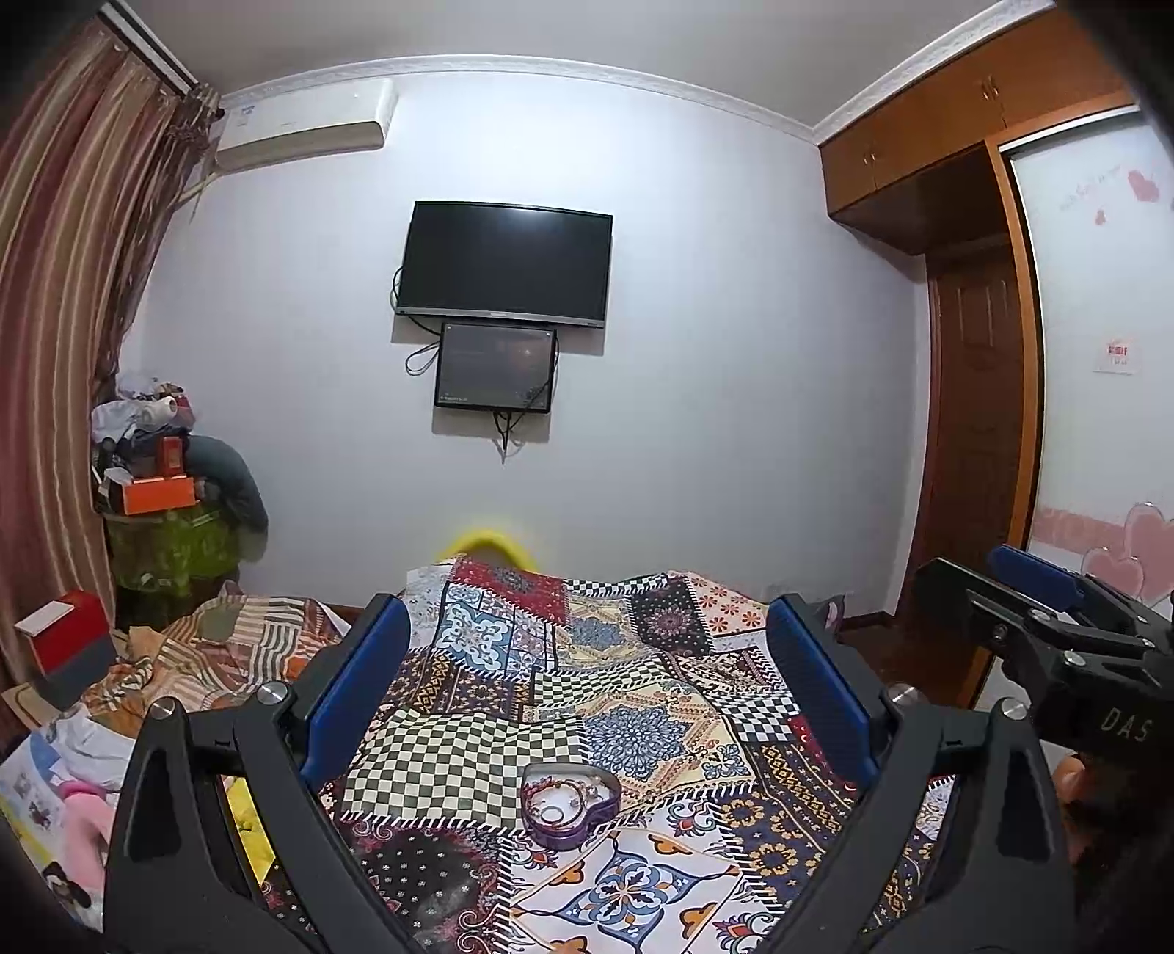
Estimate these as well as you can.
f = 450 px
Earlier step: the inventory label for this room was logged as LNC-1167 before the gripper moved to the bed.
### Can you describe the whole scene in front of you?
You are in a room with a cloth-covered surface in front of you, patterned like patchwork, and an open box of jewelry-like items resting on it. Screens and an air conditioner are mounted on the pale far wall, with a striped curtain and piled belongings on the left. On the right are wooden cupboards, a brown door and a white panel decorated with pink hearts.

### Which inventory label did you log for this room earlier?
The inventory label logged for this room was LNC-1167.

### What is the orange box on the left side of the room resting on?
It is resting on top of a green, see-through storage bin.

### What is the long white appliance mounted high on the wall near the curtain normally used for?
It is an air conditioner, used to cool or heat the air in a room.

### Let's figure out how wide the smaller screen @ [496, 368] is. Give it in inches.
15.9 inches

### Range to the patchwork bedspread @ [646, 705]? Give it in inches.
20.8 inches

